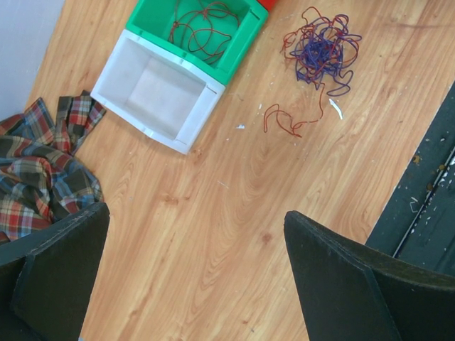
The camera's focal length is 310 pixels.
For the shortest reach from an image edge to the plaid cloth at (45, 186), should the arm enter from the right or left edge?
Left.
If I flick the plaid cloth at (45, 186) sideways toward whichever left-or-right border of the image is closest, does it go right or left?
Left.
